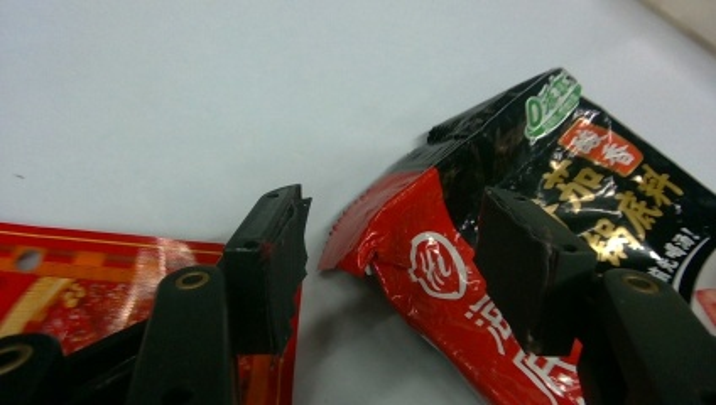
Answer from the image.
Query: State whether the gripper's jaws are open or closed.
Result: Open
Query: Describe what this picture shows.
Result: A robot gripper with two black jaws is held above a white surface on which a black and red food packet with Chinese writing and another red packet are lying.
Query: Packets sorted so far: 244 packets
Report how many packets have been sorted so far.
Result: So far, 244 packets have been sorted.
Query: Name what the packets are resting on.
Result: A white surface
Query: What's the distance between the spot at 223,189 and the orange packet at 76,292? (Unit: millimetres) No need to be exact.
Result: 62
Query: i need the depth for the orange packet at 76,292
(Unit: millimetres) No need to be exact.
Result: 120
